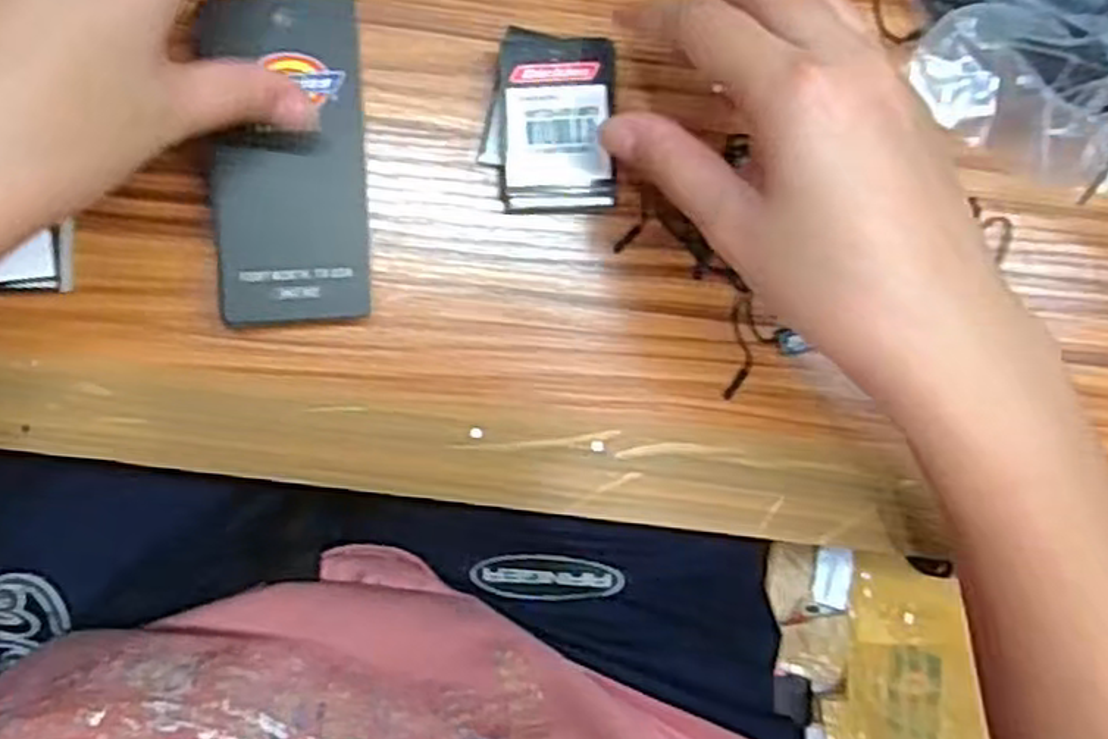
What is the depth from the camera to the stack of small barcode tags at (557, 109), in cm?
33.5
